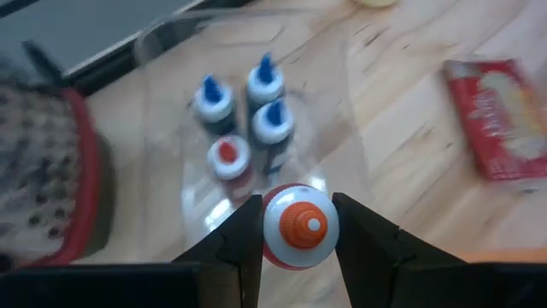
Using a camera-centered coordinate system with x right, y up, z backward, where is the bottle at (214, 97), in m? [-0.045, 0.043, -0.205]
